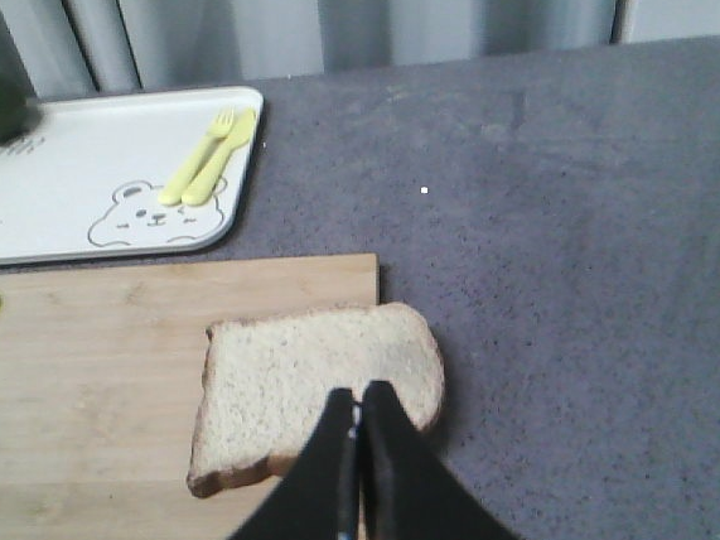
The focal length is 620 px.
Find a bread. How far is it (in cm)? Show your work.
Location: (271, 374)
Edges: (197, 413), (436, 346)
Span in the image = sqrt((436 - 197)**2 + (413 - 346)**2) = 248 px
Actual span ~ 13.8 cm
Distance = focal length * actual span / span in the image = 620 * 13.8 / 248 = 34.5 cm
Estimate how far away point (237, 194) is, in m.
0.528
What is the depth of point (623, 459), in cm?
33.1
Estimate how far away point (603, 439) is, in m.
0.341
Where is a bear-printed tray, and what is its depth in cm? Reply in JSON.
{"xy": [69, 191], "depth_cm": 57.3}
